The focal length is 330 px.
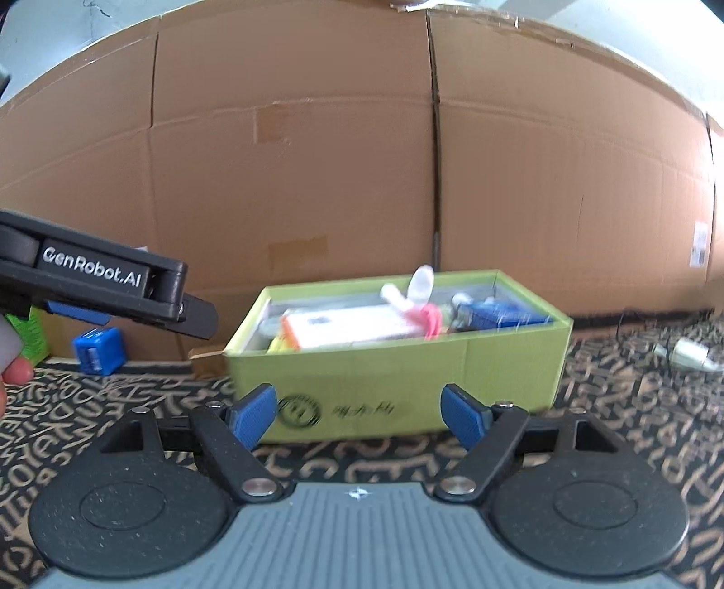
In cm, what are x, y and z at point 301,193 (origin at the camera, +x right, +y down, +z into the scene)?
(-6.2, -12.5, 35.5)

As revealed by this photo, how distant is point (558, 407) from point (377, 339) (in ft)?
0.632

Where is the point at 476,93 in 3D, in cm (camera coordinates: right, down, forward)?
(14.3, -25.5, 32.6)

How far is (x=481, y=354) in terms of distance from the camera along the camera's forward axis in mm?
239

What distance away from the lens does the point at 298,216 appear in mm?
364

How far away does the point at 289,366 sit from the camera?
0.757 ft

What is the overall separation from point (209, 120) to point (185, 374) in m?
0.302

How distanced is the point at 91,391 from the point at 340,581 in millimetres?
430

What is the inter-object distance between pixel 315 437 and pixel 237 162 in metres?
0.295

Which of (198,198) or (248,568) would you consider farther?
(198,198)

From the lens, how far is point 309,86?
31.4cm

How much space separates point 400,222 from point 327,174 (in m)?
0.100

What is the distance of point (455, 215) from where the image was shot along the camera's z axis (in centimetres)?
37.4

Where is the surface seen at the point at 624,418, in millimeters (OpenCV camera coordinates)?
(256, 108, 234)

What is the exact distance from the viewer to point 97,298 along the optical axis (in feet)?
0.248

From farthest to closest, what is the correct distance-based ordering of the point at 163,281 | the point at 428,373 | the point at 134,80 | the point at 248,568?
the point at 134,80 > the point at 428,373 > the point at 163,281 > the point at 248,568

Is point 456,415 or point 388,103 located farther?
point 388,103

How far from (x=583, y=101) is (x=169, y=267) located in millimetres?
526

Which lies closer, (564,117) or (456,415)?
(456,415)

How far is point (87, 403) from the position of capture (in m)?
0.284

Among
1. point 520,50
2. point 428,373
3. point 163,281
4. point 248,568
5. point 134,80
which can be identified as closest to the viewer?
point 248,568

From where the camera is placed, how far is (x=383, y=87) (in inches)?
12.67

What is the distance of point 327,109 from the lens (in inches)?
12.83
